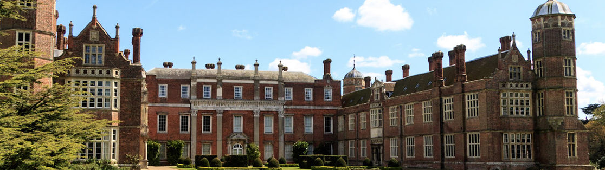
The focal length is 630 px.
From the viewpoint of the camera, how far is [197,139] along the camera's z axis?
53345 mm

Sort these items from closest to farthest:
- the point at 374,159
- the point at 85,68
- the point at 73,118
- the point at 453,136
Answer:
the point at 73,118 → the point at 85,68 → the point at 453,136 → the point at 374,159

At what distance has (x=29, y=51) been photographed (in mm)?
12615

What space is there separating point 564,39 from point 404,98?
12282 millimetres

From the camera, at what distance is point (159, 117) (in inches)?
2072

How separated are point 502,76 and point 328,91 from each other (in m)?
21.9

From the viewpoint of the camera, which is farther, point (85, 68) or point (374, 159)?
point (374, 159)

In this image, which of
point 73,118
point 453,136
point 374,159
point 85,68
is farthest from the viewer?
point 374,159

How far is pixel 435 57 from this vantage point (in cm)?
4396

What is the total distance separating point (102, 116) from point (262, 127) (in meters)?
22.9

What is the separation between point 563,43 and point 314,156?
18522 mm

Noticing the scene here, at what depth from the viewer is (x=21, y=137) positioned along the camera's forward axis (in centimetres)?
1110

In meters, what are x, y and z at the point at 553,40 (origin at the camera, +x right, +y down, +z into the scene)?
(14.98, -2.67, 38.06)

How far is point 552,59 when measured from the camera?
124 ft

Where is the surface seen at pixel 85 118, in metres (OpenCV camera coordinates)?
(-7.83, 1.20, 22.42)

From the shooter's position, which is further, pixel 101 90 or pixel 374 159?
pixel 374 159

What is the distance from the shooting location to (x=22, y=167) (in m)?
11.6

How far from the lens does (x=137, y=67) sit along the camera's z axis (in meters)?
34.9

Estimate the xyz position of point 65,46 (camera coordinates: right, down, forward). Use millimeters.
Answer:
(-17166, -2770, 45042)

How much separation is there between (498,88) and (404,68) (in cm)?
1765

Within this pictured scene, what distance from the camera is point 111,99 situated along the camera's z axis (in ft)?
111

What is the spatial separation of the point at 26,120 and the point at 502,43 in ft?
121
